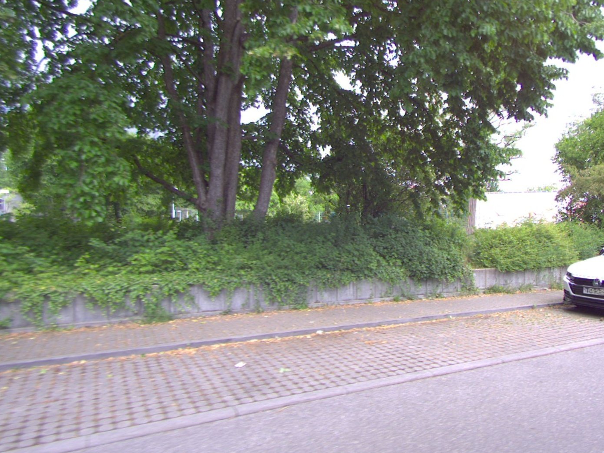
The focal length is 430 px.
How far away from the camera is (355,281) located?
7868mm

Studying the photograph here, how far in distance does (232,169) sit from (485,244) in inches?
248

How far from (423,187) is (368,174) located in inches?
106

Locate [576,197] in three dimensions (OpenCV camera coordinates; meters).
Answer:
(9.21, -0.93, 13.53)

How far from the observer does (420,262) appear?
8.39m

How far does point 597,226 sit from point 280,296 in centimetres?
1104

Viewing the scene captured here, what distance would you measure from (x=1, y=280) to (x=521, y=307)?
8.02 m

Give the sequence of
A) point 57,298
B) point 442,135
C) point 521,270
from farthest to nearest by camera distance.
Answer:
point 442,135 > point 521,270 > point 57,298

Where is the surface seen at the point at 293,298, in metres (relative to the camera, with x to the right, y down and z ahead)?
(-0.12, 1.19, 7.44)

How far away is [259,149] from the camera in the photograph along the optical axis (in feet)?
36.3

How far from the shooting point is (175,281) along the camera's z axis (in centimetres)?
668

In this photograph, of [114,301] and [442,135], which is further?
[442,135]

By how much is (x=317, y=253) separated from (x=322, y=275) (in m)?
0.41

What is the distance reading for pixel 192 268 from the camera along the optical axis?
700cm

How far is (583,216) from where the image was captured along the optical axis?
44.0 ft

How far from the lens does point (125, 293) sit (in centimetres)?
639

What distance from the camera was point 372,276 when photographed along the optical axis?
802cm

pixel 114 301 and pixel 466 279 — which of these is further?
pixel 466 279

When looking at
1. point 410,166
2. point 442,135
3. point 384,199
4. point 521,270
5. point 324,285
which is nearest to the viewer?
point 324,285

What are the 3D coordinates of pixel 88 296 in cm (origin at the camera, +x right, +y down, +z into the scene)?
(-289, 91, 619)

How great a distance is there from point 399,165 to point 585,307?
6.71m

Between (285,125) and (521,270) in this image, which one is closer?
(521,270)

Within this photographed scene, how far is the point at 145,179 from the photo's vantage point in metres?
13.1
